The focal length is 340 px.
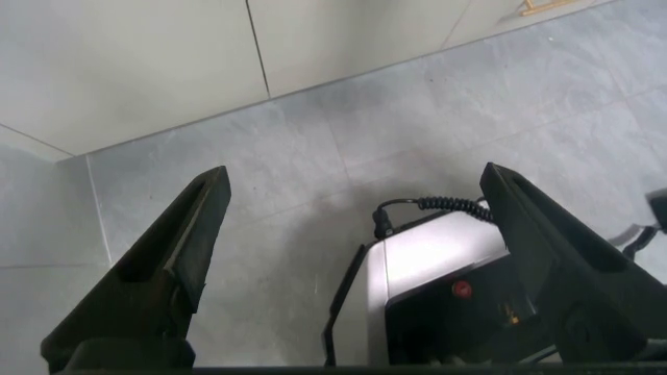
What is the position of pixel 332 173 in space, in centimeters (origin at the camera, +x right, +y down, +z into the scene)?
(0.6, -4.7, 79.9)

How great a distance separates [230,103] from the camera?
0.665 meters

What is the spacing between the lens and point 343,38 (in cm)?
58.9

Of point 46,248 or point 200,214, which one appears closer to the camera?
point 200,214

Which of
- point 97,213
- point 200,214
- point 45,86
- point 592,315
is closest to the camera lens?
point 592,315

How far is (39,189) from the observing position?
1.929ft

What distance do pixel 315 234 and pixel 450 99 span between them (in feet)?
1.583

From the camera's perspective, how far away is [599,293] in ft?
0.264

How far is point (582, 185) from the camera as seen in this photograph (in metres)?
0.836

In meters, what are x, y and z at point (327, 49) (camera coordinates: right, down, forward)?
(-0.005, -0.259, 0.607)

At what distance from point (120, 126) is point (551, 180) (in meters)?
0.960

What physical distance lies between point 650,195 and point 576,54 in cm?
41.2

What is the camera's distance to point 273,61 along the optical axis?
0.582 meters

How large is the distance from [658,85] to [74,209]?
1.448m

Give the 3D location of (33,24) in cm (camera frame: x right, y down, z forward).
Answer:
(-32.0, -18.3, 36.3)

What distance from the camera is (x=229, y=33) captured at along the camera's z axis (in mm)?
479

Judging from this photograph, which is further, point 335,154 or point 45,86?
point 335,154

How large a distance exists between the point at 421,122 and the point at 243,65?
463mm

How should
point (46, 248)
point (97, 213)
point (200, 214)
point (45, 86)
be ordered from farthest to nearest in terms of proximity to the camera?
point (97, 213)
point (46, 248)
point (45, 86)
point (200, 214)

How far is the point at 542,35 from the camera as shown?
0.906m

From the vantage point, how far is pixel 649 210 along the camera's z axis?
0.837 meters

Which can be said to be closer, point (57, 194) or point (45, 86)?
point (45, 86)

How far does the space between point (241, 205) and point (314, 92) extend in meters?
0.325
